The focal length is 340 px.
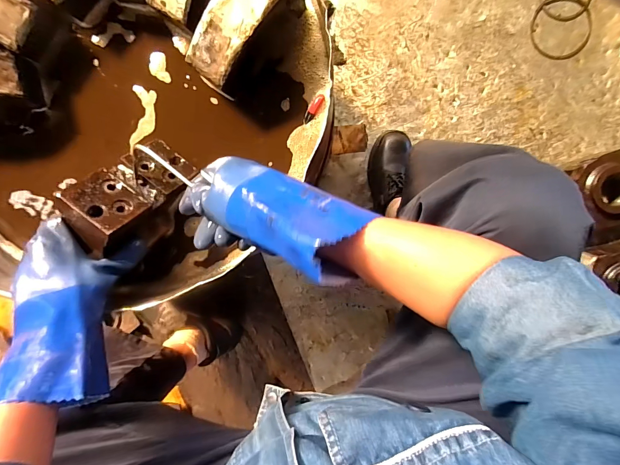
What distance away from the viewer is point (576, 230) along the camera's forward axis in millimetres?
274

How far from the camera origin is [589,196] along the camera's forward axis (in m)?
0.640

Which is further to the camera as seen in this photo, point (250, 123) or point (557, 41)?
point (557, 41)

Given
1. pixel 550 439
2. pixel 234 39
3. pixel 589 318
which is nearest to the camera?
pixel 550 439

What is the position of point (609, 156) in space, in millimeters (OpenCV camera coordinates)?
(587, -150, 628)

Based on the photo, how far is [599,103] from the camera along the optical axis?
2.301 feet

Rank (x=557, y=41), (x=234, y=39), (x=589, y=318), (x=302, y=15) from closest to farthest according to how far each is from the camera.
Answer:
(x=589, y=318), (x=234, y=39), (x=302, y=15), (x=557, y=41)

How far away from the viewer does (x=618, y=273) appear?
1.998ft

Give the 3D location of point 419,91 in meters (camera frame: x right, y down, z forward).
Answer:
(0.244, -0.314, 0.726)

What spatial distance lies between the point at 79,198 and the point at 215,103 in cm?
20.4

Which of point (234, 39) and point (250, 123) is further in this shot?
point (250, 123)

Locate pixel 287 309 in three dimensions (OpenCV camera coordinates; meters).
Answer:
(-0.048, 0.174, 0.772)

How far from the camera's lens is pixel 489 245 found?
9.93 inches

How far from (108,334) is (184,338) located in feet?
0.413

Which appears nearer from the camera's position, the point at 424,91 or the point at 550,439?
the point at 550,439

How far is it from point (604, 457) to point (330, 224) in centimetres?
19.2

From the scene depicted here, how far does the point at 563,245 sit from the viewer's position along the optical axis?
10.84 inches

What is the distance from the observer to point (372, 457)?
0.633ft

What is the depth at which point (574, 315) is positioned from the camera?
20.0 centimetres

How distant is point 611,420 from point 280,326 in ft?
2.195

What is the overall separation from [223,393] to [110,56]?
0.709 metres

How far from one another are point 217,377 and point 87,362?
19.47 inches

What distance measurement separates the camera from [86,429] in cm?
41.3
